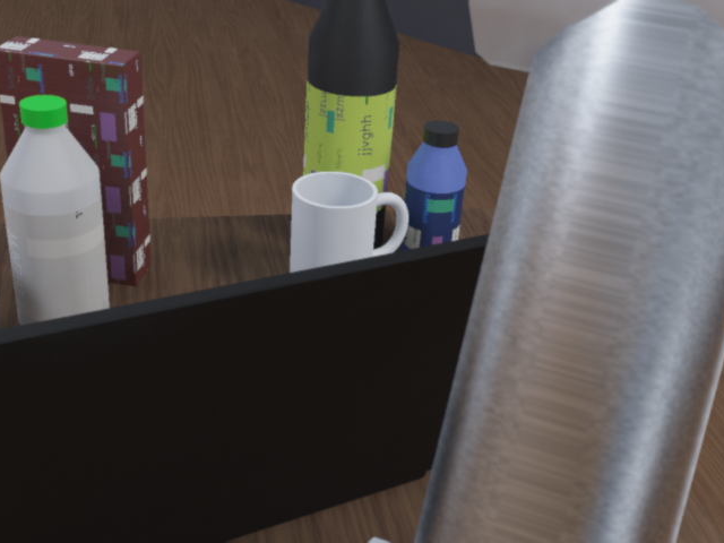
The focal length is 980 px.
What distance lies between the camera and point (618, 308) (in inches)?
8.44

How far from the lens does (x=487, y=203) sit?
292.9 cm

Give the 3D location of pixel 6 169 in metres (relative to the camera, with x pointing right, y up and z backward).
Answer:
(-0.247, 0.071, -0.690)

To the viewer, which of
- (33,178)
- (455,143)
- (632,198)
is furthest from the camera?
(455,143)

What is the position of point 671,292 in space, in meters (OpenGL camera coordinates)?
(0.069, -0.005, -0.215)

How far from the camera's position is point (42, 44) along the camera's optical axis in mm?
742

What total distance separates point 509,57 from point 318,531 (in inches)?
15.88

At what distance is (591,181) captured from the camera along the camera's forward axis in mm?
217

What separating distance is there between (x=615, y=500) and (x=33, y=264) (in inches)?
22.49

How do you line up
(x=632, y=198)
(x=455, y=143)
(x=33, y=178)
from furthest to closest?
(x=455, y=143), (x=33, y=178), (x=632, y=198)

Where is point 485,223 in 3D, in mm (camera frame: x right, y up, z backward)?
(121, 47, -952)

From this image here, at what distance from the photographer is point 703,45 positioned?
0.688ft

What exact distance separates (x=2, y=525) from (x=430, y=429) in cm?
24.5

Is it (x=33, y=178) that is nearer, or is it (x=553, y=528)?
(x=553, y=528)

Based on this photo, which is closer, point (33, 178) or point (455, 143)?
point (33, 178)

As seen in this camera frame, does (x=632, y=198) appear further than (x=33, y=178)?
No

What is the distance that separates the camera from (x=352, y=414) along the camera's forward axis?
543 millimetres

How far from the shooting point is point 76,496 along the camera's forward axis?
0.48m

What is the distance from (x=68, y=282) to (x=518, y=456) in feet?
1.82

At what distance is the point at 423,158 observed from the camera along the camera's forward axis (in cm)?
82.9

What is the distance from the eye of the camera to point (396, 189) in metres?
2.97

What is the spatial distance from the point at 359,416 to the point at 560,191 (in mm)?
344

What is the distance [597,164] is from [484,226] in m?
0.73
